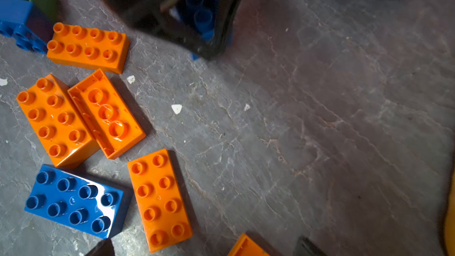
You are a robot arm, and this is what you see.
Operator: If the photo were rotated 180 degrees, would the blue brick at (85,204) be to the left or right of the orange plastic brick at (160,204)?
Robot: Right.
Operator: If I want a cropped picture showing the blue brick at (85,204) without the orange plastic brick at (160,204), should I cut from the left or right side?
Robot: Right.
